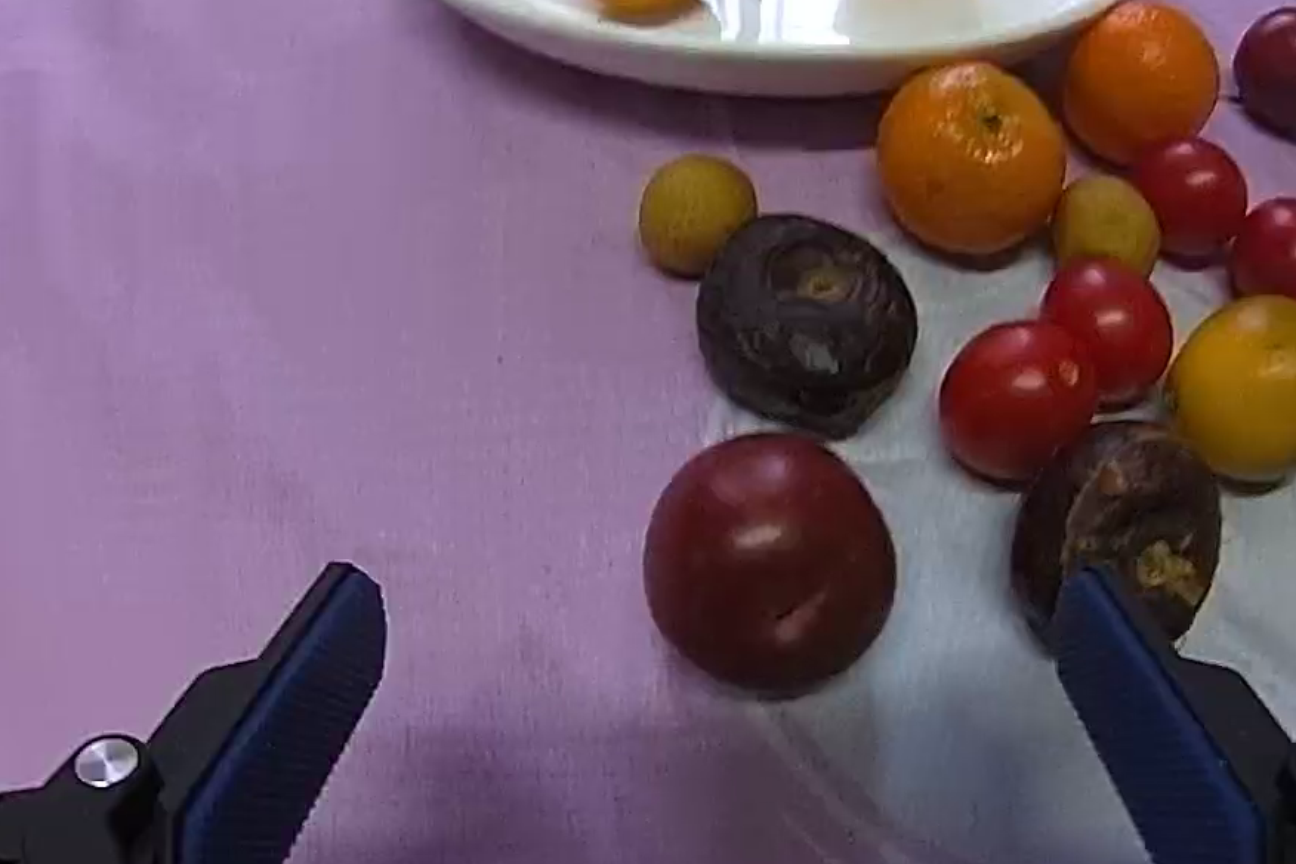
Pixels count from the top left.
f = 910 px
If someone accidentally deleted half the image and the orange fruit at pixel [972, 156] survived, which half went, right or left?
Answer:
left
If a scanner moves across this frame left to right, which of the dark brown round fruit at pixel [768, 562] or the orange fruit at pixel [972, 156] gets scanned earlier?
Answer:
the dark brown round fruit
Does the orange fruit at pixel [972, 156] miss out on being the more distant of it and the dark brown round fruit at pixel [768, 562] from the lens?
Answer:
no
